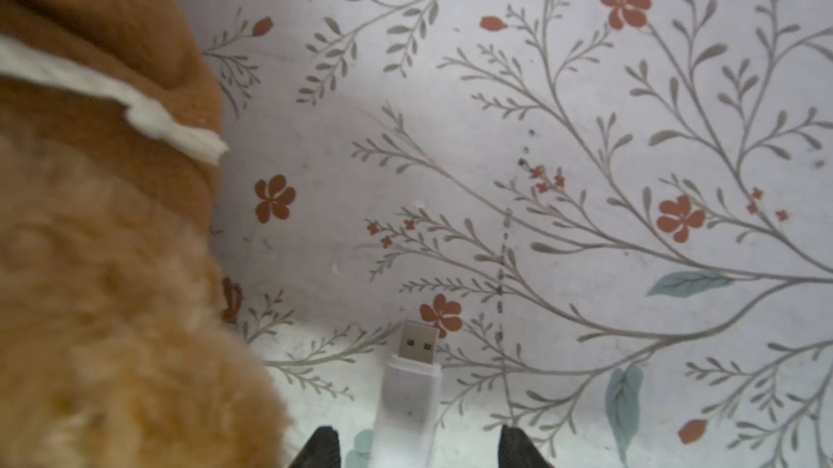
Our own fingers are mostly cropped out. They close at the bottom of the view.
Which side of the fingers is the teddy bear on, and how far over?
To line the gripper up with the teddy bear, it needs to move 5.3 centimetres left.
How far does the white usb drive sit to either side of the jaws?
The lateral shift required before the jaws line up with the white usb drive is 0.4 centimetres left.
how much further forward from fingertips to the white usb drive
Moving straight along its axis, the tool tip reaches the level of the white usb drive after 2.3 centimetres.
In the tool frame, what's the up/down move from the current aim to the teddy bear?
In the wrist camera image, the vertical offset of the teddy bear from the gripper's pointing line is 5.6 centimetres up.
